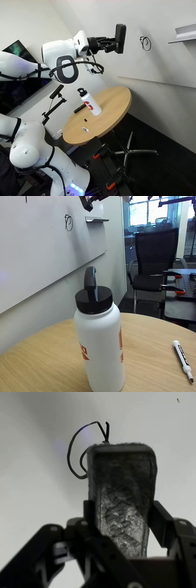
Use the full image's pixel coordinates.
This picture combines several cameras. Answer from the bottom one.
Measured from the camera, the duster @ [121, 496] is 5.9 inches away.
The nearer to the camera, of the surface at [166, 496] and the surface at [46, 546], is the surface at [46, 546].
The surface at [99, 488] sits deeper in the scene than the surface at [70, 547], by 1.2 inches.
The surface at [89, 571] lies at roughly 4.1 inches from the camera.
The estimated depth of the surface at [176, 555] from the camera is 4.1 inches.
The depth at the surface at [120, 417] is 11.8 inches.
Measured in 3D, the distance from the surface at [99, 488] to the duster @ [121, 496] is 0.7 inches.
